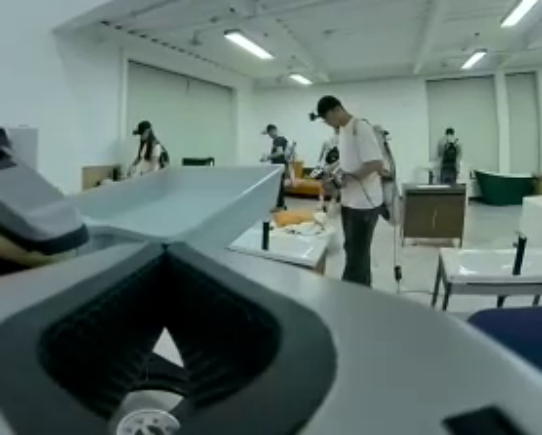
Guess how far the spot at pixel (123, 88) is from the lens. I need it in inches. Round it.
129 inches
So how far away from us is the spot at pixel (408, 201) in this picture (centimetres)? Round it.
397 centimetres
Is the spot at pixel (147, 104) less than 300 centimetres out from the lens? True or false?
False
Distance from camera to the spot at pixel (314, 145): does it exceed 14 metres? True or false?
False
